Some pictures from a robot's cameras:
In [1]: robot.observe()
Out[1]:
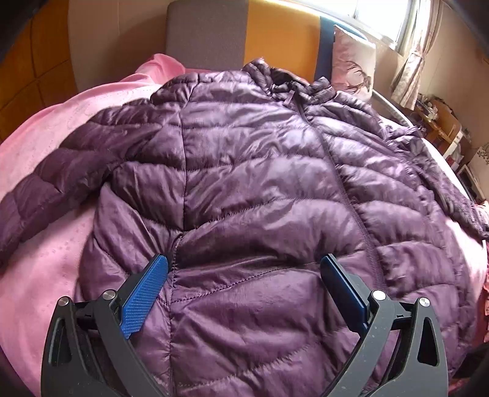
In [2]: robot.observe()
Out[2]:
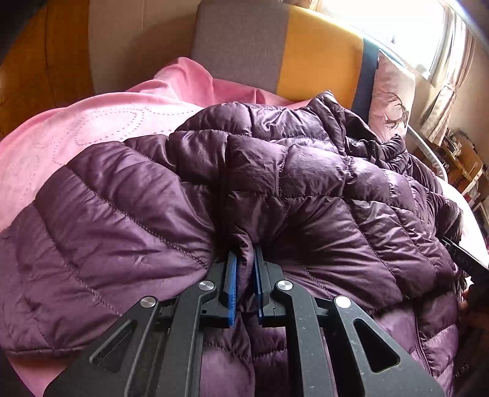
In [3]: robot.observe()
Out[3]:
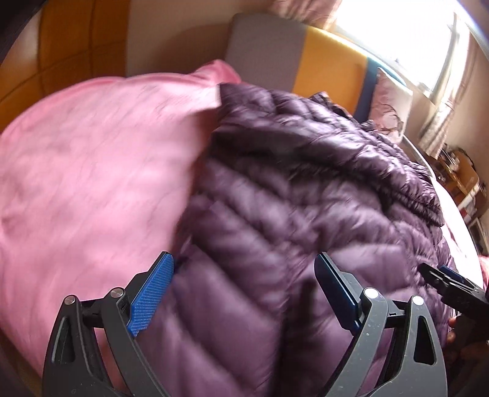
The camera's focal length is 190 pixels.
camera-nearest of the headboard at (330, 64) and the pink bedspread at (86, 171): the pink bedspread
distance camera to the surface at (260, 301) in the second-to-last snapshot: 2.8 inches
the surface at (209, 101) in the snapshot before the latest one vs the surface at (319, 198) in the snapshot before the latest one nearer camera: the surface at (319, 198) in the snapshot before the latest one
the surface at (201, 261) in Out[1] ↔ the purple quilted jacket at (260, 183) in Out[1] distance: 2.8 inches
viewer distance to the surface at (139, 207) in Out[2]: 4.0 inches
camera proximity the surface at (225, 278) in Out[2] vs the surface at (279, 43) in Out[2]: the surface at (225, 278) in Out[2]
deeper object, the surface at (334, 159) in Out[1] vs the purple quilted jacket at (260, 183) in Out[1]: the surface at (334, 159) in Out[1]
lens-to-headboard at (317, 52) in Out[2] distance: 22.7 inches
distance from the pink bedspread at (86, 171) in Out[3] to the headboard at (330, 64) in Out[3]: 43.2 inches
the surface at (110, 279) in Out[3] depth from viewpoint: 3.9 inches
